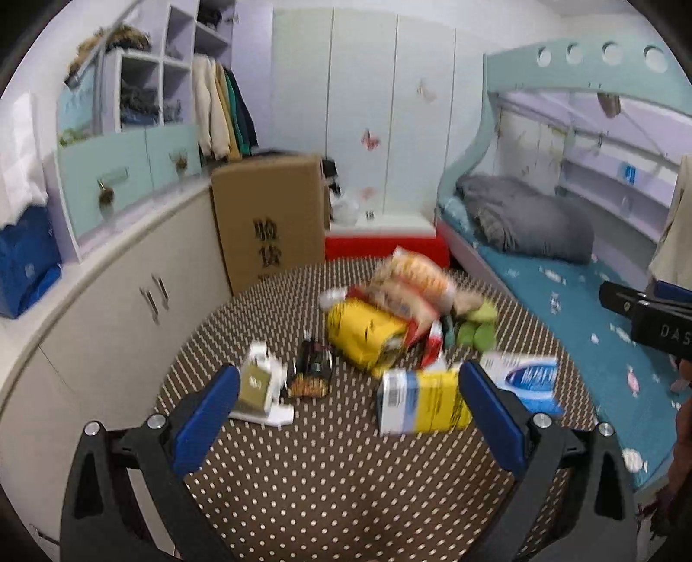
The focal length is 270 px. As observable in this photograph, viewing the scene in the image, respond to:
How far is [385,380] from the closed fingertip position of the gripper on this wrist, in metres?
0.12

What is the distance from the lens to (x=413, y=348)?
325mm

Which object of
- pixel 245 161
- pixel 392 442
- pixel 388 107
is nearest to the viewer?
pixel 392 442

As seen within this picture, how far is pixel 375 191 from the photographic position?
5.481 ft

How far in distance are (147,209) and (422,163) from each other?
5.151ft

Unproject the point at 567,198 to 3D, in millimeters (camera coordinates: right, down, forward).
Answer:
(1432, -586, 1215)

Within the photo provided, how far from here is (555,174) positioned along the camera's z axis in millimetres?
1541

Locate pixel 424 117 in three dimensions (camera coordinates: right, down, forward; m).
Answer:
(0.483, -1.086, 1.388)

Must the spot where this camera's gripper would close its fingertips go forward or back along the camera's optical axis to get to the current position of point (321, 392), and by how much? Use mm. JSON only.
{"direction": "forward", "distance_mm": 131}

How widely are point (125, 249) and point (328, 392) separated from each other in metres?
0.61

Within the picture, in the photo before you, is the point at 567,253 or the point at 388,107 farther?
the point at 388,107

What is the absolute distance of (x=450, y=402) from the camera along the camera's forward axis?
0.22 metres

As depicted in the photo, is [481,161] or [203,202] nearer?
[203,202]

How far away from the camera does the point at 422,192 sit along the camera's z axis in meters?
1.68

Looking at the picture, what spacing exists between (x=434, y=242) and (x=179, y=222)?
4.357 feet

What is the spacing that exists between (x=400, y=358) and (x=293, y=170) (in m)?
0.83

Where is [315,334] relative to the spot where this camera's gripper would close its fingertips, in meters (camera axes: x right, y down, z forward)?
(-0.043, 0.026, 0.215)

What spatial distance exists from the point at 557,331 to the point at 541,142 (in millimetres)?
1634

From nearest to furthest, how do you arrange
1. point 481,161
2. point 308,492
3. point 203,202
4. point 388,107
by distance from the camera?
point 308,492
point 203,202
point 388,107
point 481,161

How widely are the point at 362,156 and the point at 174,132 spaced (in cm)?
113.7

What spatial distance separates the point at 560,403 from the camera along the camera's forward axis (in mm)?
232

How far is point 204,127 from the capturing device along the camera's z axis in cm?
86.1

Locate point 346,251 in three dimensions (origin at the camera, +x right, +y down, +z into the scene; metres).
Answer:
(-0.009, -0.211, 1.508)

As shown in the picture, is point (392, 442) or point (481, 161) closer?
point (392, 442)

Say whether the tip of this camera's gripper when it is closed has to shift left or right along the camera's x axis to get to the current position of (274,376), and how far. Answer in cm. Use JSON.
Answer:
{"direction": "left", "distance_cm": 7.6}

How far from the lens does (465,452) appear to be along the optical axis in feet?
0.68

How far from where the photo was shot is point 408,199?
1.71 metres
